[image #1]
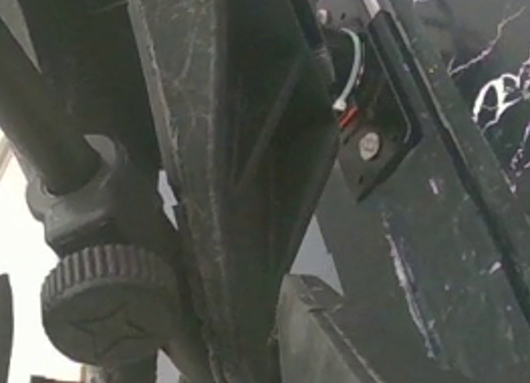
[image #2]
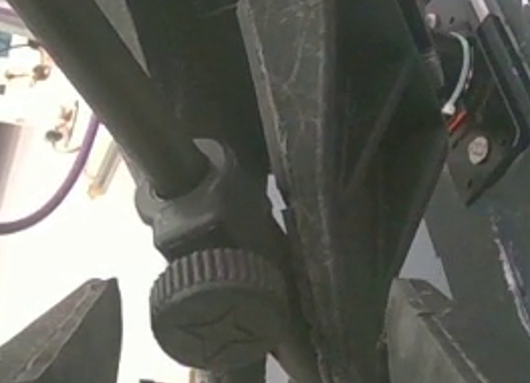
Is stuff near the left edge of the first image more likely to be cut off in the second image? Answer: no
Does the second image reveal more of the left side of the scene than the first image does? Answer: yes
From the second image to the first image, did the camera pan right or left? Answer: right
